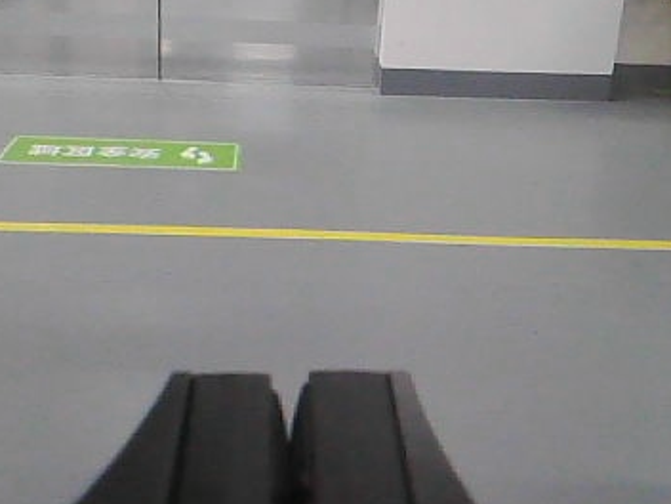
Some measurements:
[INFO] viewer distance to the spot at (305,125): 333 centimeters.
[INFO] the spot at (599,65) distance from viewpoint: 383 centimeters.
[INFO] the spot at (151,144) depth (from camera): 305 centimeters.
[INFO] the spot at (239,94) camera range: 364 centimeters.
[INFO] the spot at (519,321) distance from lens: 213 centimeters.
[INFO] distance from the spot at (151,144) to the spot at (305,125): 59 centimeters.
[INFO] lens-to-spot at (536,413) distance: 181 centimeters.
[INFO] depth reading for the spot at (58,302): 205 centimeters.
